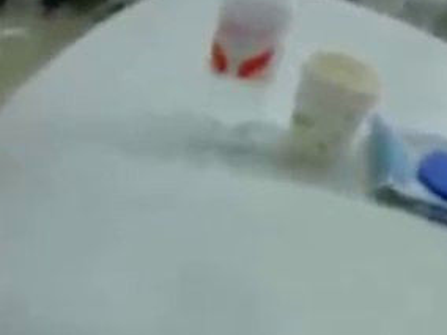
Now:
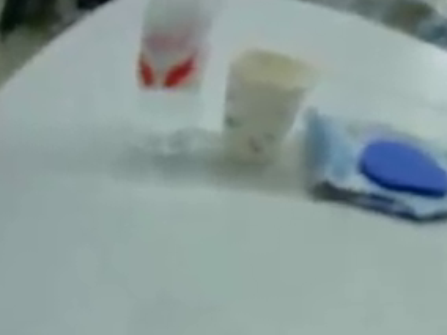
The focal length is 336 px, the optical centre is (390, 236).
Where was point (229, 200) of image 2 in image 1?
[294, 196]
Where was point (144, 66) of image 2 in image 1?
[218, 54]
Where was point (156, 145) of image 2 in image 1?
[221, 134]
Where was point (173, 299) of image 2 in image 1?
[236, 287]
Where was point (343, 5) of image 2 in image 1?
[395, 13]
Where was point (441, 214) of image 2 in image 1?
out of view
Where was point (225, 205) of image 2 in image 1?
[291, 200]
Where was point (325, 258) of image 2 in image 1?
[385, 261]
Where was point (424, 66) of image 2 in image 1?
out of view
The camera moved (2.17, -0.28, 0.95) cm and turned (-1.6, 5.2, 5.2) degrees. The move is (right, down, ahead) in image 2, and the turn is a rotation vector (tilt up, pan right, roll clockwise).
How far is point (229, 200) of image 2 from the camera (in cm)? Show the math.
Match in image 1: (294, 196)
Lens distortion: too large to triangulate
Estimated depth ≈ 22.2 cm
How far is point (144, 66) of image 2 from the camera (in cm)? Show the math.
Match in image 1: (218, 54)
Lens distortion: too large to triangulate
Estimated depth ≈ 15.8 cm
